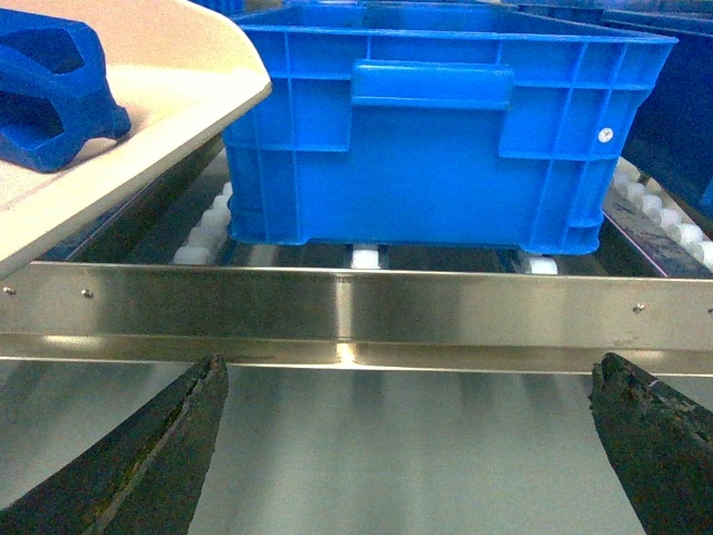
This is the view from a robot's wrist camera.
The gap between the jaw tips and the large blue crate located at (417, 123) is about 24.8 cm.
